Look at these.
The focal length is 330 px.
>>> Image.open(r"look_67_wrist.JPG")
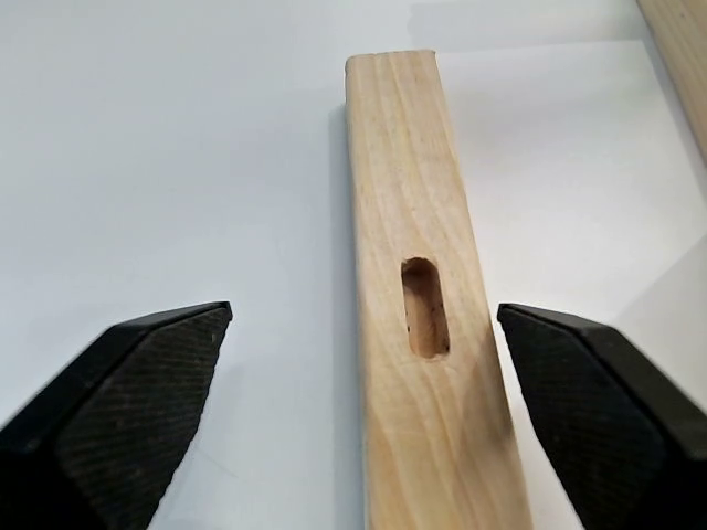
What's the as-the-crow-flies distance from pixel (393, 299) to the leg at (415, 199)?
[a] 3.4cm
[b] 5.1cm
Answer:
a
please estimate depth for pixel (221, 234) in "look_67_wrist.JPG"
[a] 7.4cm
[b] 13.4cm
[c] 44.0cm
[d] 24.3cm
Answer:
b
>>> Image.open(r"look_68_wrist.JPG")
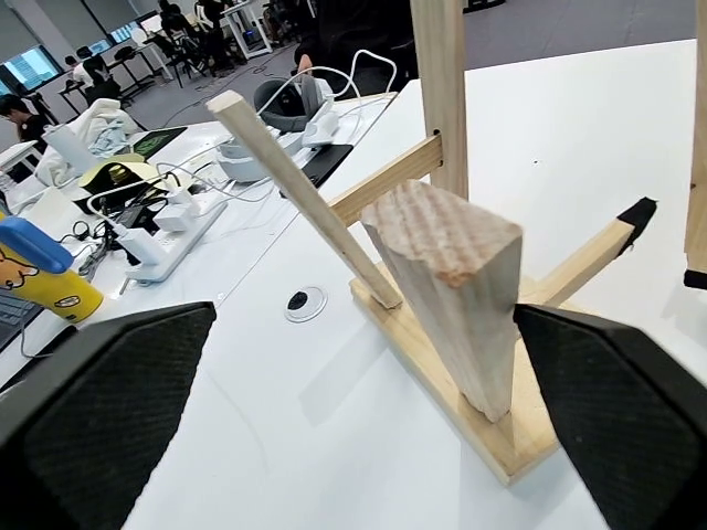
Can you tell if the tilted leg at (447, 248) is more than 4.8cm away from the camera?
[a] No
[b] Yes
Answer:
b
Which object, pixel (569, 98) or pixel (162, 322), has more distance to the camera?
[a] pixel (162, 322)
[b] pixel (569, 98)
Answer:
b
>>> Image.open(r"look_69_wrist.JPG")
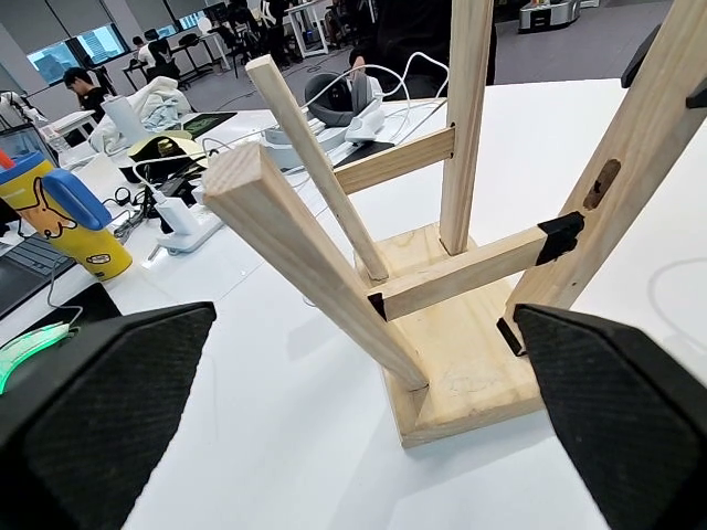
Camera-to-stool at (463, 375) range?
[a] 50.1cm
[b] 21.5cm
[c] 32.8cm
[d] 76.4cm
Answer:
b
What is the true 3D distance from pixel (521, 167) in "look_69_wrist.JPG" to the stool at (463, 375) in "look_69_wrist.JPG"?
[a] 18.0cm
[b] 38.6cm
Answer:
b
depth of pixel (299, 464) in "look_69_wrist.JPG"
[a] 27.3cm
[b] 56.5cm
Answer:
a
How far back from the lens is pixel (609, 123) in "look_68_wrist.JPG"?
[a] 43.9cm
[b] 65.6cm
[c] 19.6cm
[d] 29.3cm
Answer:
a
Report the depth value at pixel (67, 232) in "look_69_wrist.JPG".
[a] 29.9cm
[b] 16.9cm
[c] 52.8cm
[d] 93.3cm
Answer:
c
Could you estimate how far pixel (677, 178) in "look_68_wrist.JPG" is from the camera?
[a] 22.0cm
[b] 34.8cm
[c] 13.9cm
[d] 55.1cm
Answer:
b
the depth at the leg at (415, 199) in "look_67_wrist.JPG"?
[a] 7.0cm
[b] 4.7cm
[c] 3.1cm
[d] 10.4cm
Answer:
d
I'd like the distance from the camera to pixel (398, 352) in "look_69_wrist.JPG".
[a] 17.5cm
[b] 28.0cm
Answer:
a
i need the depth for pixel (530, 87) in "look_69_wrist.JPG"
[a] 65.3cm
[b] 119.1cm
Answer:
a
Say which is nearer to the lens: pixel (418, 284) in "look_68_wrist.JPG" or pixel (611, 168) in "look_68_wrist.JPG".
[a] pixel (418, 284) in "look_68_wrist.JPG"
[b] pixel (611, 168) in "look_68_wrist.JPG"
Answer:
a
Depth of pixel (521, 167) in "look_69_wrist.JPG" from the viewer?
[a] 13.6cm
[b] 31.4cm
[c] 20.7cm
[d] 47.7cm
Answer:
d
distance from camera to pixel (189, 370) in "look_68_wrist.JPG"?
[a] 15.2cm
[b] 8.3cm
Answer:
b
